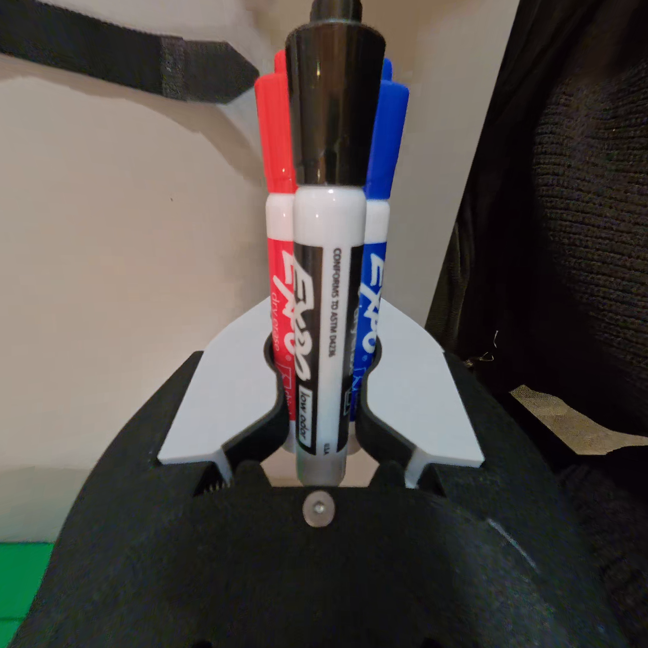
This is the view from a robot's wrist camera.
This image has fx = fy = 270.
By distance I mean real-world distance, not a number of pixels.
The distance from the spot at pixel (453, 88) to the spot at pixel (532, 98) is 12.1 cm.
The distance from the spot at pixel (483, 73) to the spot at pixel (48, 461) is 37.9 cm.
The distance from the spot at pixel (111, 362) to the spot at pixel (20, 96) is 14.1 cm.
